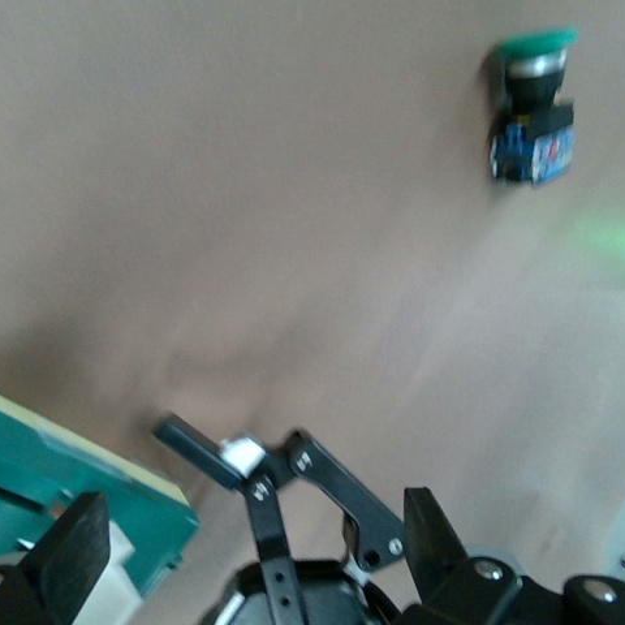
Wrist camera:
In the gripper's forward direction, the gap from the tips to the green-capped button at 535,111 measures 12 cm.
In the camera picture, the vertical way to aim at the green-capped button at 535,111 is up.
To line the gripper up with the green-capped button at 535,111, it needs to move 14 cm right.
